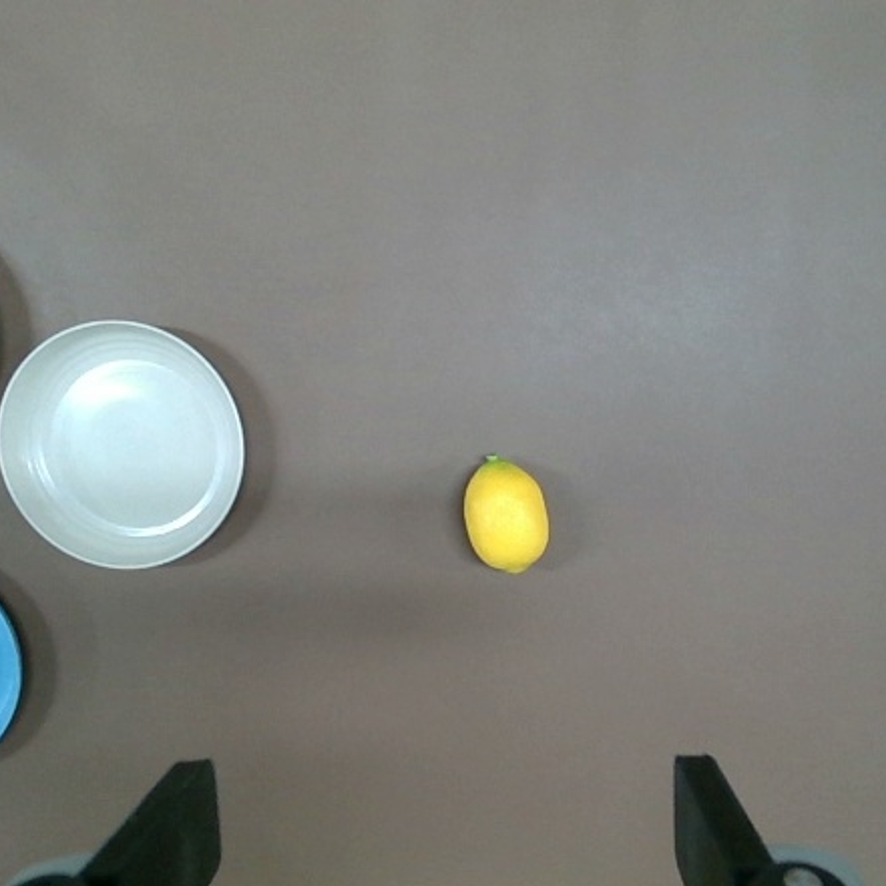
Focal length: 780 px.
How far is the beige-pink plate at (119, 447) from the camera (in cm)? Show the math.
Actual size ≈ 19.7 cm
Opposite edges: (119, 322), (119, 567)
Size in the image = 567 - 322 = 245 px
Depth = focal length * actual size / size in the image = 780 * 19.7 / 245 = 62.7 cm
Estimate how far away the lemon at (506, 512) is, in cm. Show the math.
Actual size ≈ 8.6 cm
Opposite edges: (506, 461), (506, 573)
Size in the image = 573 - 461 = 112 px
Depth = focal length * actual size / size in the image = 780 * 8.6 / 112 = 59.9 cm
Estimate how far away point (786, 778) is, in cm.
66.4
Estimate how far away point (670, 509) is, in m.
0.64
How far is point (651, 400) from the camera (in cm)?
62.6
